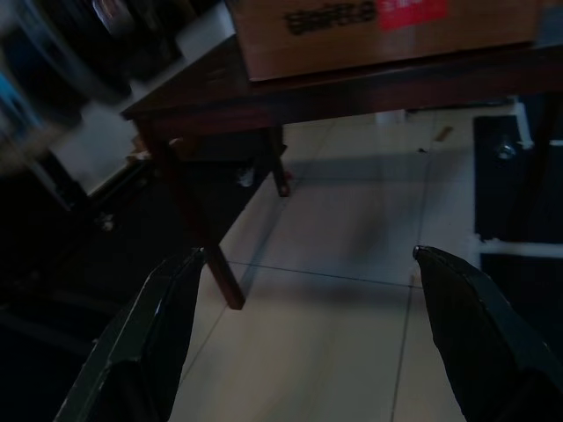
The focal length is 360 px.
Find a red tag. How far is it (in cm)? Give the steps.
Location: (398, 13)
Opposite edges: (379, 14), (446, 14)
Span in pixels = 446 - 379 = 67 px
True span ~ 8.9 cm
Depth = focal length * true span / span in pixels = 360 * 8.9 / 67 = 47.8 cm
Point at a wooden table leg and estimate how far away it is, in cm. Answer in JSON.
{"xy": [164, 158], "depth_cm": 73.8}
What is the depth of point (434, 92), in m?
0.531
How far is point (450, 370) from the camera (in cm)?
9.0
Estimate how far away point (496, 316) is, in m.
0.073
